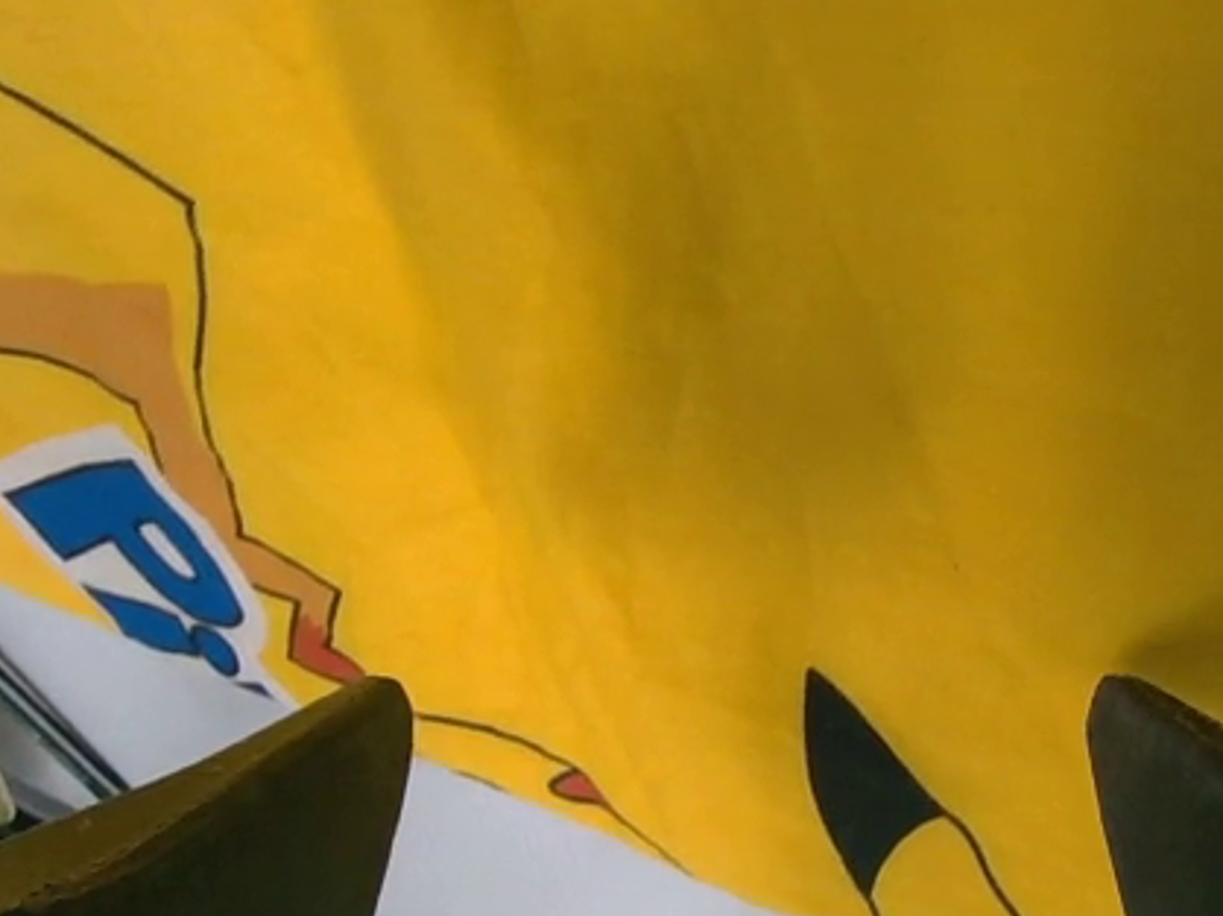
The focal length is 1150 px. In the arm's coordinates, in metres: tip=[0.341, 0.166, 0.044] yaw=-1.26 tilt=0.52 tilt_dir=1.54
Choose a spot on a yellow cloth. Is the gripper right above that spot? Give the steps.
Yellow cloth: pixel (946, 270)
Going straight down, the gripper lands at: (828, 586)
Offset right in the picture ~ 0.013 m
Offset up in the picture ~ 0.055 m
Picture right, in the arm's axes = (cos(yaw), sin(yaw)) = (cos(-1.26), sin(-1.26)) = (0.306, -0.952)
Picture up, in the arm's axes = (-sin(yaw), cos(yaw)) = (0.952, 0.306)
Move = offset right * picture right + offset up * picture up = 0.013 * (0.306, -0.952) + 0.055 * (0.952, 0.306) = (0.056, 0.004) m
New position = tip + move = (0.341, 0.166) + (0.056, 0.004) = (0.397, 0.170) m
Length of the move = sqrt(0.056**2 + 0.004**2) = 0.056 m
Lined up (within 0.02 m)? 0.056 >= 0.02, so no
